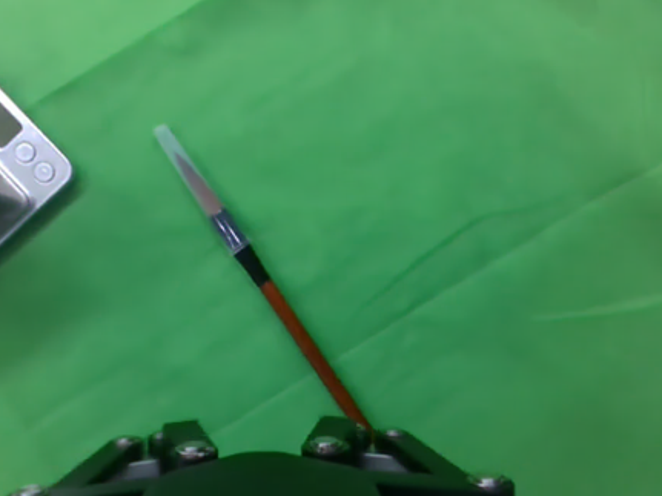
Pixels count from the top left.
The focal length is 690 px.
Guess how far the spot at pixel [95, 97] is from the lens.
The camera is 32.2 centimeters from the spot at pixel [95, 97].
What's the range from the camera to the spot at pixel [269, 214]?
It's roughly 33.3 centimeters from the lens.
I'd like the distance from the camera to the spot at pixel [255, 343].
Depth: 33.5 centimeters.
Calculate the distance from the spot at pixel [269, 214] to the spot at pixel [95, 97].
My estimate is 10.0 centimeters.
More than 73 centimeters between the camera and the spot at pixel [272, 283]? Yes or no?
No.
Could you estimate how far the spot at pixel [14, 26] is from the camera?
Roughly 31.7 centimeters.
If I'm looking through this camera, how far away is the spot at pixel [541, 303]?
The spot at pixel [541, 303] sits about 34.5 centimeters away.
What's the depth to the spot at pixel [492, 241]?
That's 34.2 centimeters.
